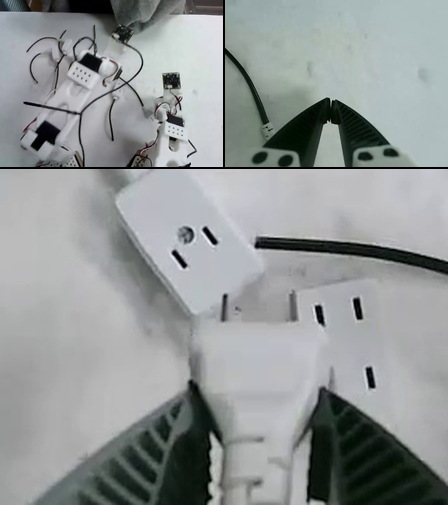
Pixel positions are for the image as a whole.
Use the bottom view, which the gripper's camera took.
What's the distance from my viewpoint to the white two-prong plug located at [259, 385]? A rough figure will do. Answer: 12 cm from the camera.
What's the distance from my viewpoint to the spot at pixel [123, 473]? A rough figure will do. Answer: 11 cm from the camera.
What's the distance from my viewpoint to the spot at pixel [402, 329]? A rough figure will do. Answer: 23 cm from the camera.
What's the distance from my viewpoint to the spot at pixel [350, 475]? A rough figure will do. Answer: 11 cm from the camera.
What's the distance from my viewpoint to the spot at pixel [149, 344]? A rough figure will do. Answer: 24 cm from the camera.
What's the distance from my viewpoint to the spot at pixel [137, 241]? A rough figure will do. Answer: 22 cm from the camera.
